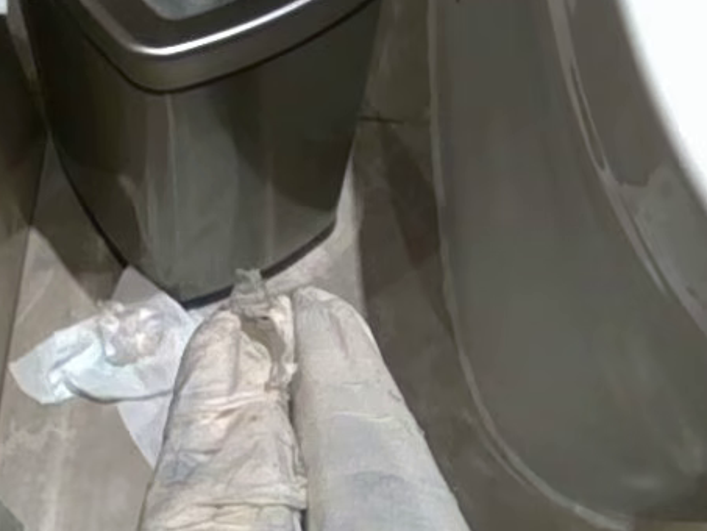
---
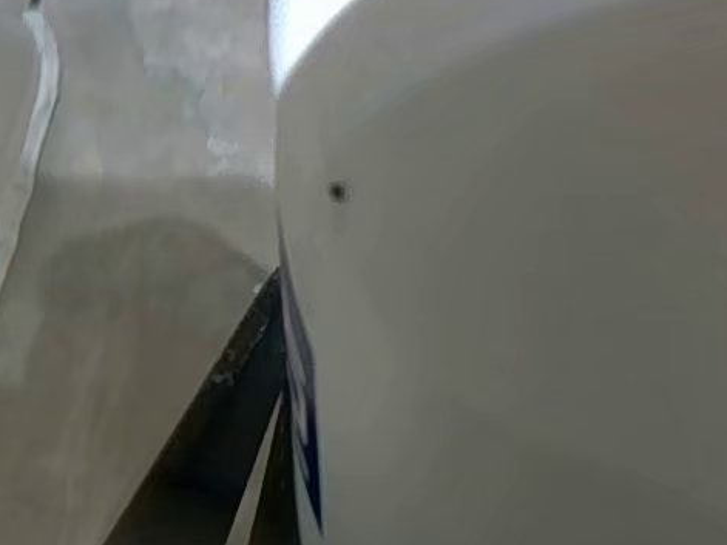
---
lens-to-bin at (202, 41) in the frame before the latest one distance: 535 mm
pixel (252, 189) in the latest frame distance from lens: 306 mm
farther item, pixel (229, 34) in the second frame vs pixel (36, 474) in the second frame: Pixel (229, 34) in the second frame
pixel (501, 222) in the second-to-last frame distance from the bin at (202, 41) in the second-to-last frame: 290 mm
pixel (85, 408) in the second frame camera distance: 269 mm
